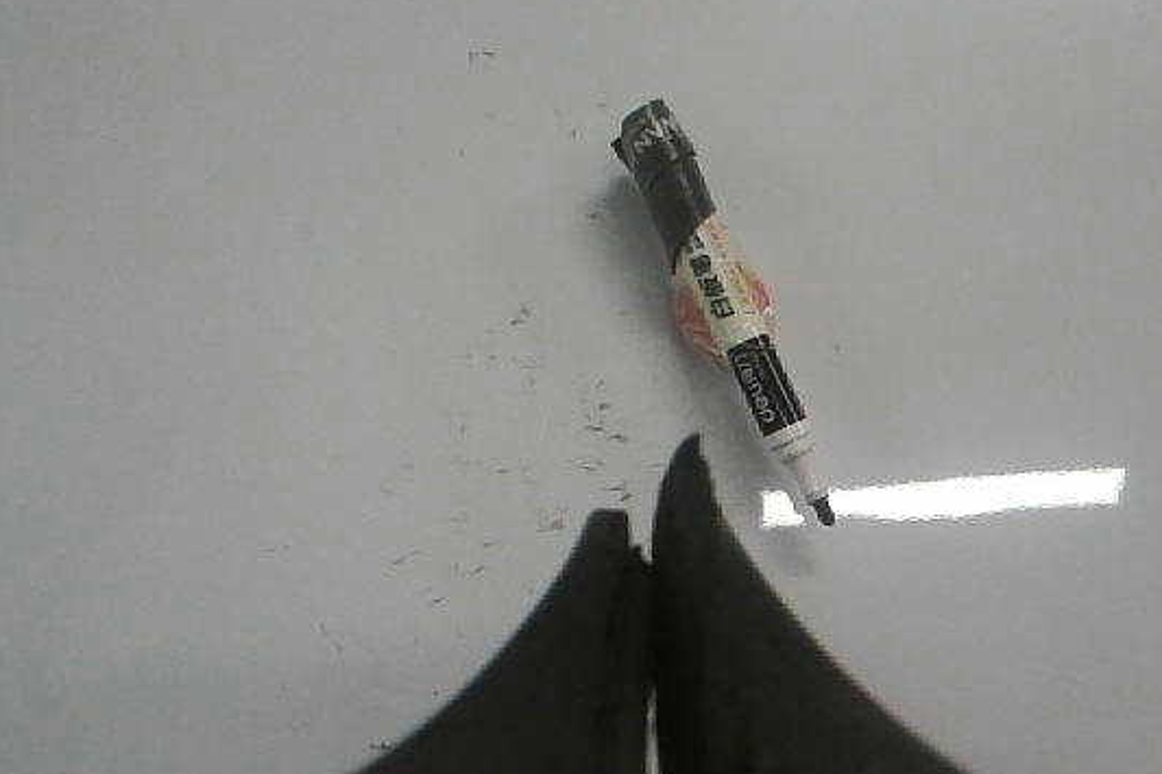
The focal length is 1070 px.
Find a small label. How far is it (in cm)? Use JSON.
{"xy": [768, 389], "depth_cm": 31.3}
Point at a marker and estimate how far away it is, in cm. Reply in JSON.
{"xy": [724, 312], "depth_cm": 31.7}
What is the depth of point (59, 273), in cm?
35.1
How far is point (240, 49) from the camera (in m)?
0.365
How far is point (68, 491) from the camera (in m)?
0.337
